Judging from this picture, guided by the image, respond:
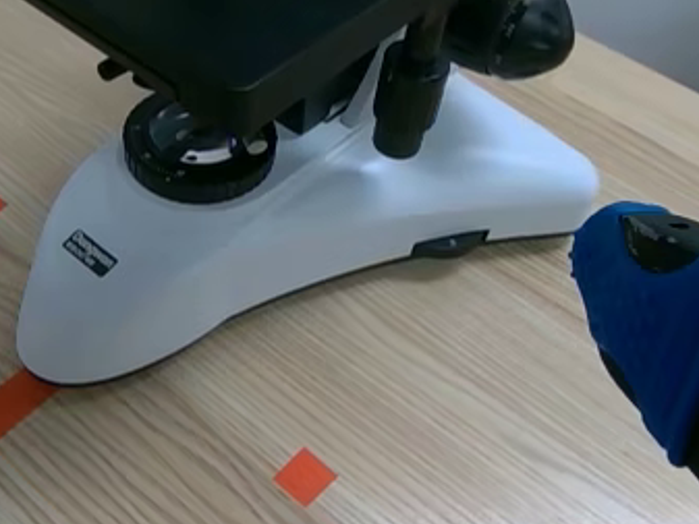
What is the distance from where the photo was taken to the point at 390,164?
0.384 metres

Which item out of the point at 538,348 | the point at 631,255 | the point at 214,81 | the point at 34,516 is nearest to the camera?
the point at 631,255

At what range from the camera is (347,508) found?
339mm

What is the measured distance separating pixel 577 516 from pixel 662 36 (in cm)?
125.3

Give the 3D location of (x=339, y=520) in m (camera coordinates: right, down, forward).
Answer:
(-0.004, 0.105, 0.335)

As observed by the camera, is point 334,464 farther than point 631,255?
Yes

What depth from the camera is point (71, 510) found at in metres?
0.321

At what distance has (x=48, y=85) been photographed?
47.1 centimetres

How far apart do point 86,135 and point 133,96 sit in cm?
4.3

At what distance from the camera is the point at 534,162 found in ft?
1.370

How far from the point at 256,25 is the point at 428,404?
205mm

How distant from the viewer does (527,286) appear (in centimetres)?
42.6

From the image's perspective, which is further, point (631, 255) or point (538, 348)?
point (538, 348)

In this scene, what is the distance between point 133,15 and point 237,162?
0.112 m

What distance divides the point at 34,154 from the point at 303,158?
169 millimetres

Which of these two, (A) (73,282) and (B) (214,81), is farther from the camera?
(A) (73,282)

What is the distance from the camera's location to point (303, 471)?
34.6 cm

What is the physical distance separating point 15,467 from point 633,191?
36.4 cm

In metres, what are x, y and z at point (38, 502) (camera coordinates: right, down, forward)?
(-0.122, 0.094, 0.322)

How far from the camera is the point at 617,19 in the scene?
4.625 feet

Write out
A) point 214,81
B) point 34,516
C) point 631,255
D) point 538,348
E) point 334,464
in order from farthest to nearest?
point 538,348
point 334,464
point 34,516
point 214,81
point 631,255

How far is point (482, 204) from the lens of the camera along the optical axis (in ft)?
1.329

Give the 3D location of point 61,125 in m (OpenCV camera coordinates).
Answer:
(-0.163, -0.078, 0.452)
